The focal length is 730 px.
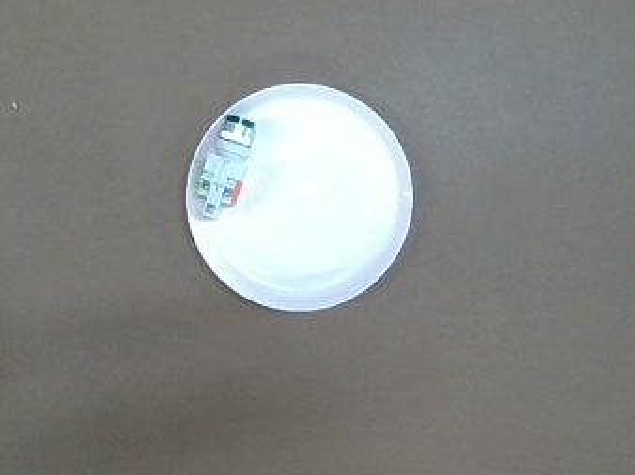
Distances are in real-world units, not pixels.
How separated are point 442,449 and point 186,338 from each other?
239 millimetres

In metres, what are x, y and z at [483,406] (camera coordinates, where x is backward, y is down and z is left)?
(-0.621, 0.145, -0.142)

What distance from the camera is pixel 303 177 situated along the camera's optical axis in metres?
0.608

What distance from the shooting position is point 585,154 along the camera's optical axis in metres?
0.612

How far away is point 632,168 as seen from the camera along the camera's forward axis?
0.613 meters

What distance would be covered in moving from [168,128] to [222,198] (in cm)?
8.3

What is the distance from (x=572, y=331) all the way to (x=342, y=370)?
0.197m

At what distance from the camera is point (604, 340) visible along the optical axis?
62.0 cm

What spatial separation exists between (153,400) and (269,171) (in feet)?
0.722

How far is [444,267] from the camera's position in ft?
2.017

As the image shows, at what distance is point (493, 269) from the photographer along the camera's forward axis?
616mm

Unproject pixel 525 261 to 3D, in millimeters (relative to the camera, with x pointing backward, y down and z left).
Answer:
(-616, 21, -174)

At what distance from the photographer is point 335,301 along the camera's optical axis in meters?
0.601

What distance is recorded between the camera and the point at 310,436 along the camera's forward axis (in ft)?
2.034
